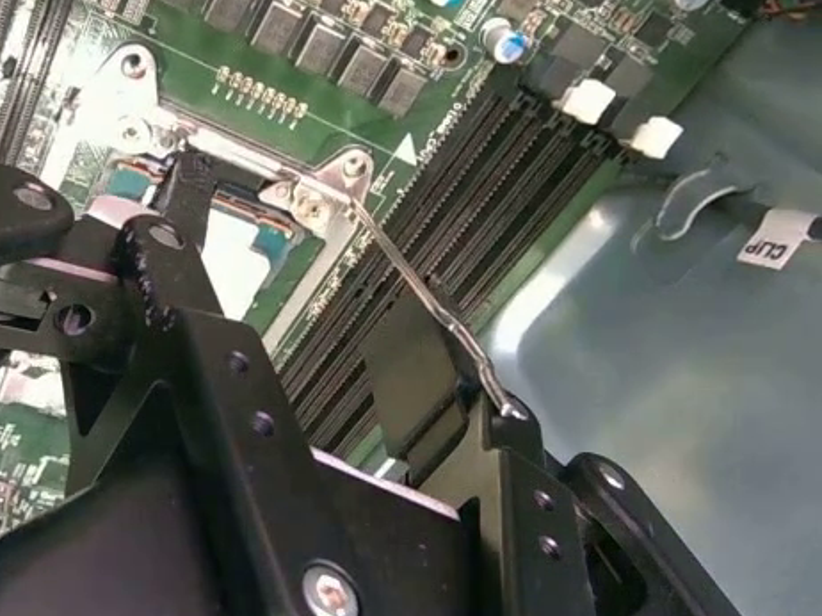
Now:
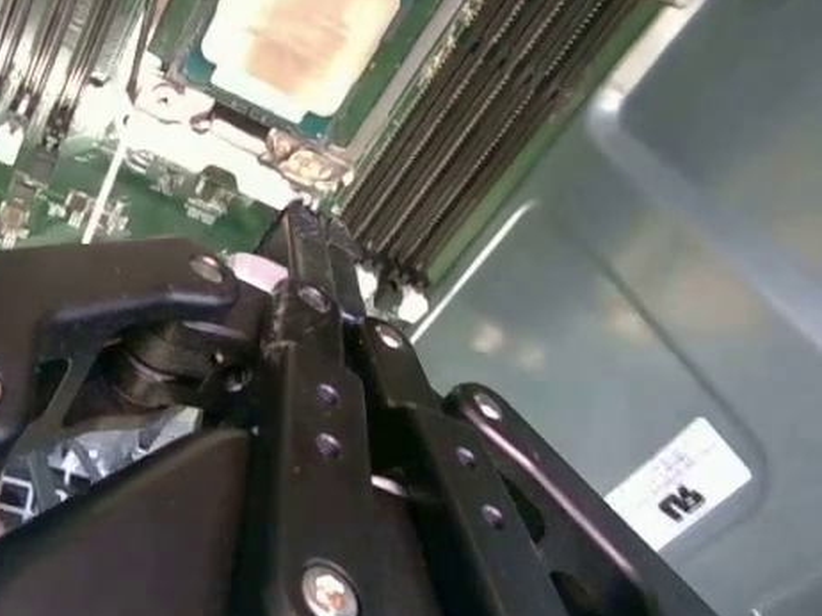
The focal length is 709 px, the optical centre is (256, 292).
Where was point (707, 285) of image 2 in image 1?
hidden
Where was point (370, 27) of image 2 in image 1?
[247, 282]
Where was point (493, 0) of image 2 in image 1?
[377, 246]
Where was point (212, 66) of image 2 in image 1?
hidden
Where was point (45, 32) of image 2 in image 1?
out of view
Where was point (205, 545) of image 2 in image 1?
on the gripper
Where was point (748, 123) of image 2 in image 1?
[625, 420]
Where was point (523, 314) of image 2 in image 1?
hidden
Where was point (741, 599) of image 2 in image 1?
out of view
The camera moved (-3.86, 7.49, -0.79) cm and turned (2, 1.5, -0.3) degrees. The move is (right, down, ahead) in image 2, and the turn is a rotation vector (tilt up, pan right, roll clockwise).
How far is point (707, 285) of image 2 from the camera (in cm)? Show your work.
Same point in image 1: hidden, so can't triangulate
Estimated depth ~ 15.9 cm
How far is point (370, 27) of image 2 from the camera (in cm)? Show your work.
Same point in image 1: (247, 282)
Lens distortion: small
With the camera's turn undone = (247, 282) rotated by (-2, -1.5, 0.3) degrees = (228, 307)
Parallax in y = 307 - 27 = 280 px
Pixels from centre = 307 - 292 = 15 px
Depth = (focal length * move down - pixels from centre * move ahead) / parallax = (709 * 7.49 - 15 * (-0.79)) / 280 = (5310.41 - (-11.85)) / 280 = 5322.26 / 280 = 19.0 cm
